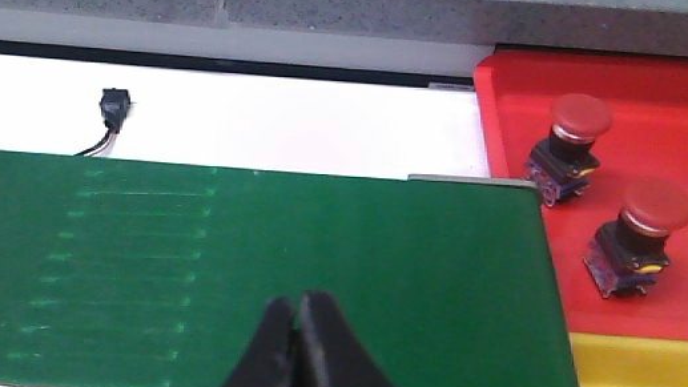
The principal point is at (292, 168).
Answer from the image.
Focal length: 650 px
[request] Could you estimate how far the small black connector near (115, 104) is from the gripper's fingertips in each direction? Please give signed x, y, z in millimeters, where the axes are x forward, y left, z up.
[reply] (404, 144, 83)
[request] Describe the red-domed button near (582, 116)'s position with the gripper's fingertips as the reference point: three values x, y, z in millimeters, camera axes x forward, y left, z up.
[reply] (303, -181, 65)
